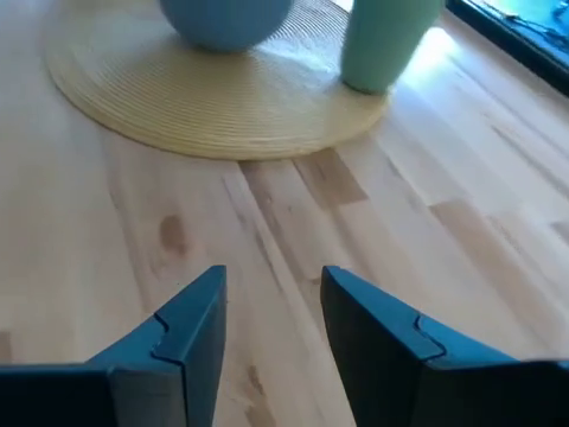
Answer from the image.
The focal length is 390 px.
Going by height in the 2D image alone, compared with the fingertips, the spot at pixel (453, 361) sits lower.
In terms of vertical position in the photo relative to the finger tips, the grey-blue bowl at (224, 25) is further up.
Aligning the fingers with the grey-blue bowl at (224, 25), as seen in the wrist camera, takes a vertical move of 3.7 in up.
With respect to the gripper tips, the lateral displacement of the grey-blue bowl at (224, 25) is 1.1 in left.
